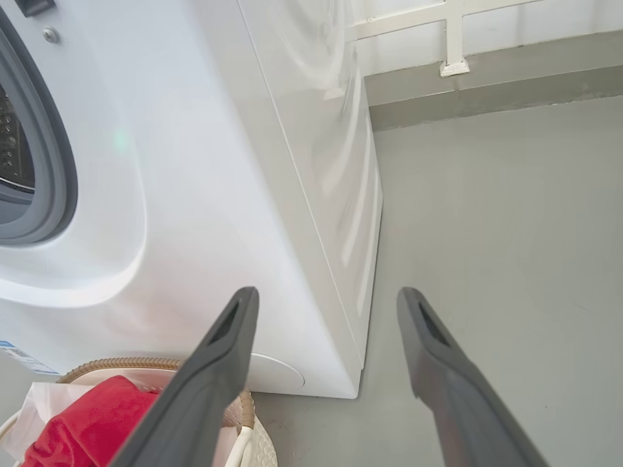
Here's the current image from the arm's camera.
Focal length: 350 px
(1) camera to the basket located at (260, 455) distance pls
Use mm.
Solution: 341
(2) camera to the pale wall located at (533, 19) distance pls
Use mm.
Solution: 1038
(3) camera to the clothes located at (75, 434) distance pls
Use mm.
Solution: 303
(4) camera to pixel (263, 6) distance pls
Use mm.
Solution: 235
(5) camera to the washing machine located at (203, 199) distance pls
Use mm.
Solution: 246
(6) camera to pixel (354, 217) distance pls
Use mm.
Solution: 473
